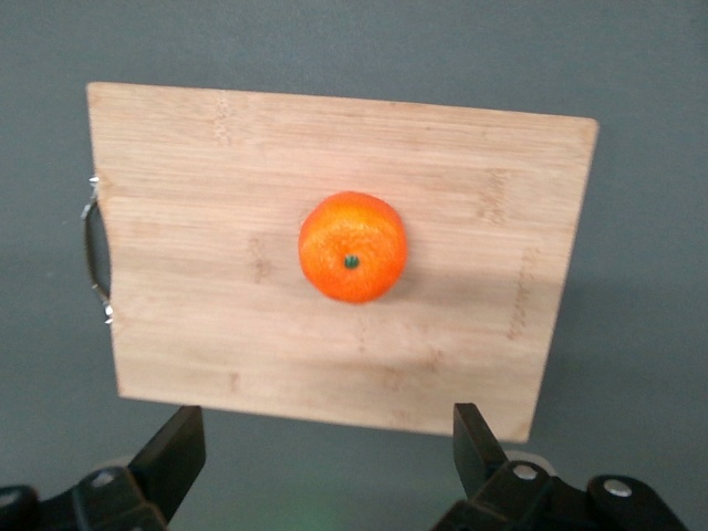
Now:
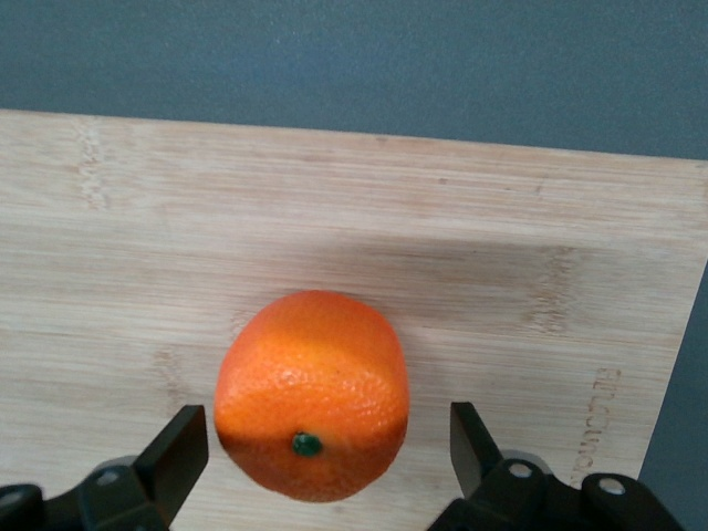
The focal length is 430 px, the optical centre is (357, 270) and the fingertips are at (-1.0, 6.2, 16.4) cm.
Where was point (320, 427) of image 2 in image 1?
[359, 252]
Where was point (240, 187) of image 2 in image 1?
[309, 132]
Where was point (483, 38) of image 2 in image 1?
[454, 45]
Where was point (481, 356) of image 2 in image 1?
[453, 239]
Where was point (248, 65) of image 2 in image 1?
[314, 61]
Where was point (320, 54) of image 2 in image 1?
[357, 54]
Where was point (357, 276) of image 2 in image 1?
[377, 187]
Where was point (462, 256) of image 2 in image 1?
[440, 174]
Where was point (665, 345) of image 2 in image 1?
[564, 232]
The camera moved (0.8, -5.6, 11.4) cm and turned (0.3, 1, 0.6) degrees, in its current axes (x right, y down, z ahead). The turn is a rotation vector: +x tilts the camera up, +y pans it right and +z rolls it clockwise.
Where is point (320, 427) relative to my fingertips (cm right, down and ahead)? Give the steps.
Match in image 1: (359, 252)
Lens distortion: small
With the camera's turn undone = (359, 252) rotated by (-0.3, -1, -0.6) degrees = (351, 254)
Disparity in y = 254 - 427 = -173 px
Pixels from centre = 254 - 270 = -16 px
Depth = (focal length × move down - pixels from centre × move ahead) / disparity = (430 × (-5.6) - (-16) × 11.4) / (-173) = (-2408 - (-182.4)) / (-173) = -2225.6 / (-173) = 12.9 cm
Right of the camera = (x - centre x) × depth / focal length = (320 - 357) × 12.9 / 430 = -1.1 cm
Down from the camera = (y - centre y) × depth / focal length = (427 - 270) × 12.9 / 430 = 4.7 cm
From the fingertips = (right, down, depth) - fingertips = (-1.1, 4.7, 12.9) - (-1.0, 6.2, 16.4) = (-0.1, -1.5, -3.5) cm
Between the fingers? maybe
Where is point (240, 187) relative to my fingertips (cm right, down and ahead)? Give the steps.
Match in image 1: (309, 132)
Lens distortion: small
With the camera's turn undone = (309, 132) rotated by (-0.3, -1, -0.6) degrees = (300, 135)
Disparity in x = 300 - 240 = 60 px
Pixels from centre = 300 - 357 = -57 px
Depth = (focal length × move right - pixels from centre × move ahead) / disparity = (430 × 0.8 - (-57) × 11.4) / 60 = (344 - (-649.8)) / 60 = 993.8 / 60 = 16.6 cm
Right of the camera = (x - centre x) × depth / focal length = (240 - 357) × 16.6 / 430 = -4.5 cm
Down from the camera = (y - centre y) × depth / focal length = (187 - 270) × 16.6 / 430 = -3.2 cm
From the fingertips = (right, down, depth) - fingertips = (-4.5, -3.2, 16.6) - (-1.0, 6.2, 16.4) = (-3.5, -9.4, 0.2) cm
Between the fingers? no
